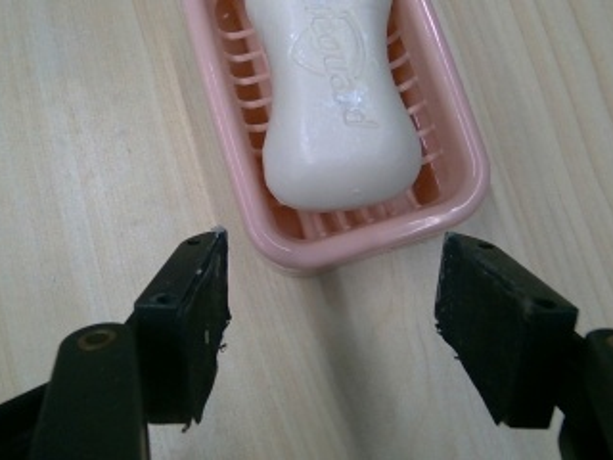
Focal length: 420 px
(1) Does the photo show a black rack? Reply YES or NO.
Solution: NO
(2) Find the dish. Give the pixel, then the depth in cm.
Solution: <464, 144>, 14cm
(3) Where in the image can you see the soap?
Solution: <338, 106>
